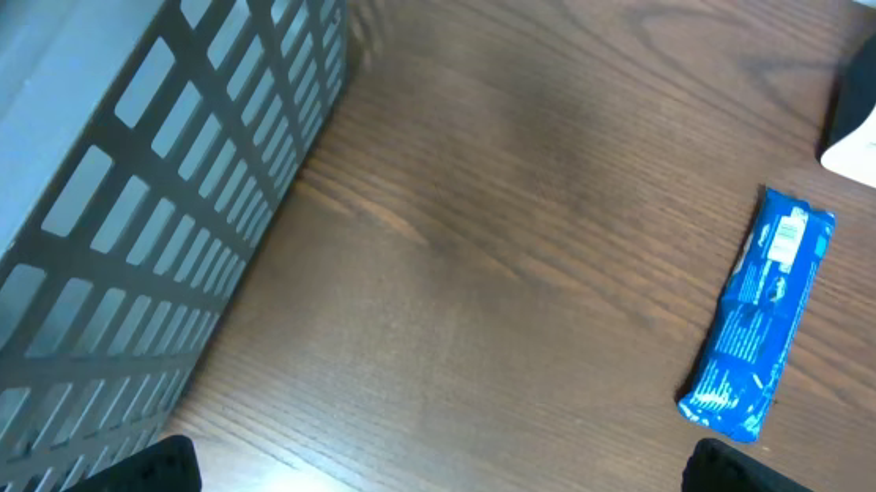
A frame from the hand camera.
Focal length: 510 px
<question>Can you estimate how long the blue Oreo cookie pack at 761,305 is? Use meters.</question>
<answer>Somewhere around 0.186 m.</answer>
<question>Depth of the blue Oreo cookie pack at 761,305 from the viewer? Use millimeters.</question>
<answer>Estimated at 371 mm.</answer>
